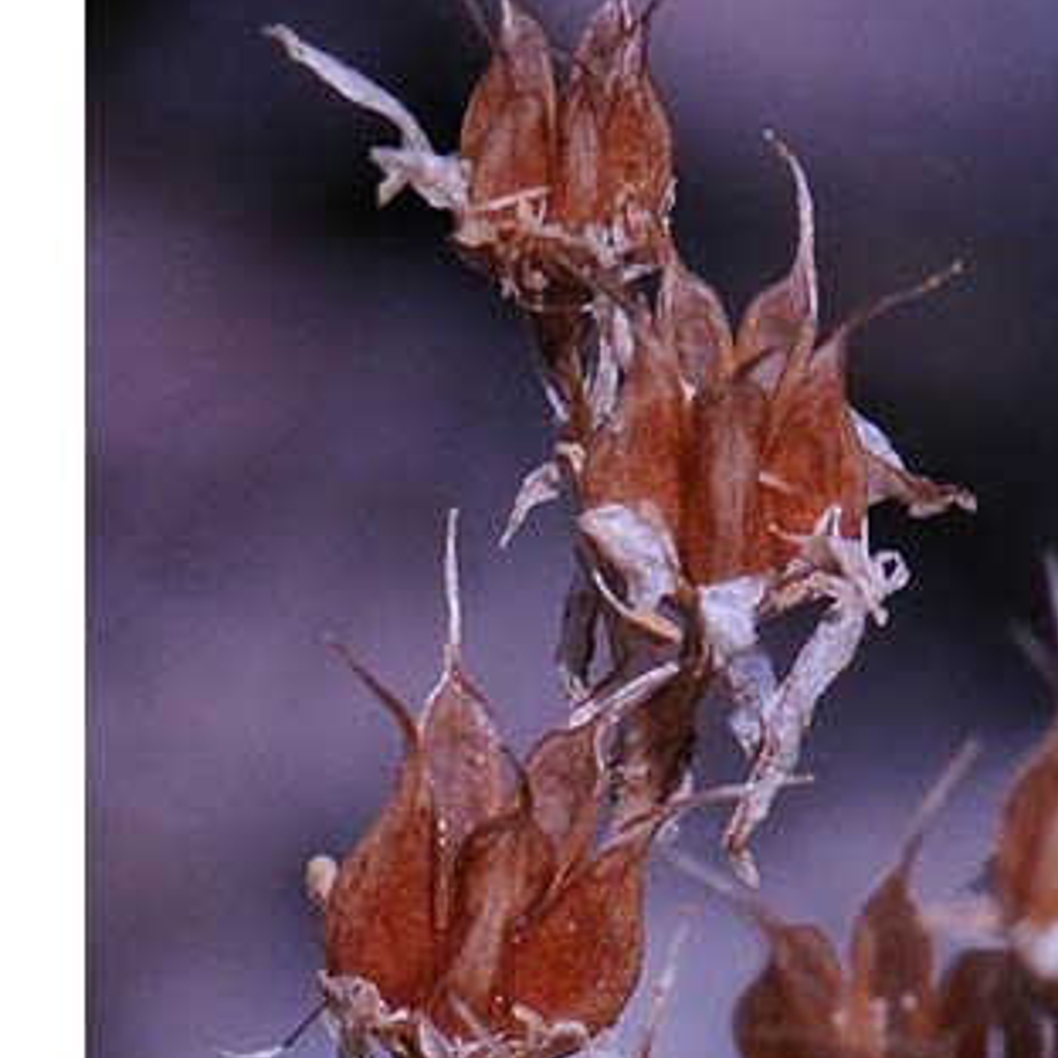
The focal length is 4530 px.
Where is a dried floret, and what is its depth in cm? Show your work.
Position in the image: (740, 496)
Edges: (747, 869), (774, 144)
Size in pixels = sqrt((774 - 747)^2 + (869 - 144)^2) = 726 px
Physical size ≈ 1.3 cm
Distance = focal length * physical size / size in pixels = 4530 * 1.3 / 726 = 8.1 cm
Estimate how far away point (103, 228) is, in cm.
10.0
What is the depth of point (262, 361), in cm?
10.4
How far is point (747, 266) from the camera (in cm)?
10.4
